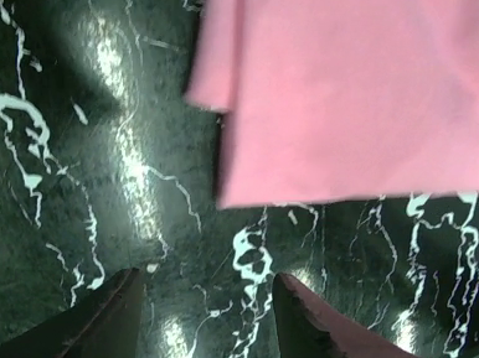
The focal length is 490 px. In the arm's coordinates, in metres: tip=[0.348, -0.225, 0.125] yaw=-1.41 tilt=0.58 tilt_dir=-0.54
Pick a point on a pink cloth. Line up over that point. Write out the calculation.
Pink cloth: pixel (389, 56)
Where the gripper would land: (121, 169)
Gap right in the picture ≈ 0.130 m
Gap up in the picture ≈ 0.054 m
Picture right, in the arm's axes = (cos(yaw), sin(yaw)) = (cos(-1.41), sin(-1.41)) = (0.160, -0.987)
Picture up, in the arm's axes = (-sin(yaw), cos(yaw)) = (0.987, 0.160)
Move = gap right × picture right + gap up × picture up = 0.130 × (0.160, -0.987) + 0.054 × (0.987, 0.160) = (0.074, -0.120) m
Goal = tip + move = (0.348, -0.225) + (0.074, -0.120) = (0.422, -0.345) m
Length of the move = √(0.074² + (-0.120)²) = 0.141 m
Lined up before moving (within 0.02 m)? 0.141 ≥ 0.02, so no
